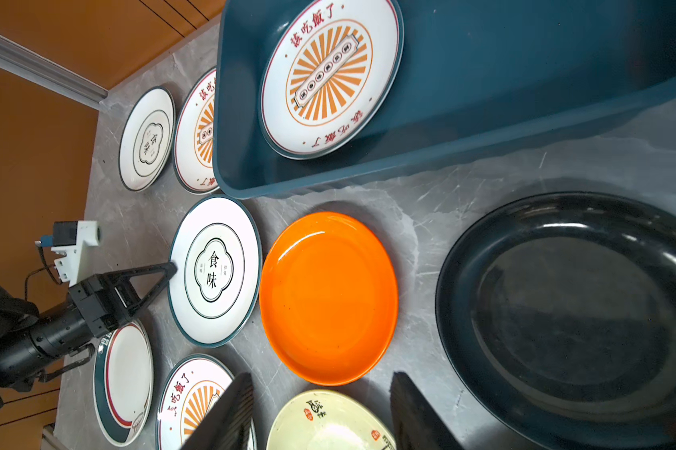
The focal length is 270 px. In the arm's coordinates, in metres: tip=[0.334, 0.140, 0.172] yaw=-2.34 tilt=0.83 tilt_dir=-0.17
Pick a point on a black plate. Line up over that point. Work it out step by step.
Black plate: at (576, 282)
Going straight down, the gripper lands at: (416, 327)
Offset right in the image ≈ 0.104 m
Offset up in the image ≈ 0.034 m
Image right, in the arm's axes = (cos(yaw), sin(yaw)) = (cos(-2.34), sin(-2.34)) = (-0.696, -0.718)
Image up, in the arm's axes = (-sin(yaw), cos(yaw)) = (0.718, -0.696)
Move = offset right · image right + offset up · image up = 0.104 · (-0.696, -0.718) + 0.034 · (0.718, -0.696) = (-0.048, -0.098) m
Goal = tip + move = (0.334, 0.140) + (-0.048, -0.098) = (0.286, 0.042) m
Distance to move = √((-0.048)² + (-0.098)²) = 0.109 m
Lined up to begin with (within 0.02 m)? 0.109 ≥ 0.02, so no
